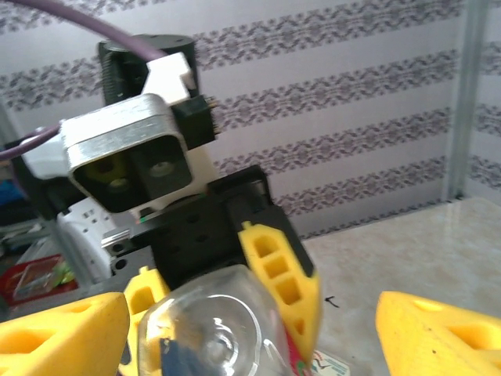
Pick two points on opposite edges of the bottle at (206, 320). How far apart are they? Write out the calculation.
True span ≈ 4.7 cm
Opposite edges: (142, 320), (281, 320)
Span in the image = 281 - 142 = 139 px
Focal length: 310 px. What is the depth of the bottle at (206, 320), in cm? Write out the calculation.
Depth = focal length * true span / span in the image = 310 * 4.7 / 139 = 10.5 cm
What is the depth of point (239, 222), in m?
0.154
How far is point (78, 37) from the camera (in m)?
0.572
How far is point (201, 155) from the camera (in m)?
0.158
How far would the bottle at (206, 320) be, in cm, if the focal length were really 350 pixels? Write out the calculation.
Depth = focal length * true span / span in the image = 350 * 4.7 / 139 = 11.8 cm
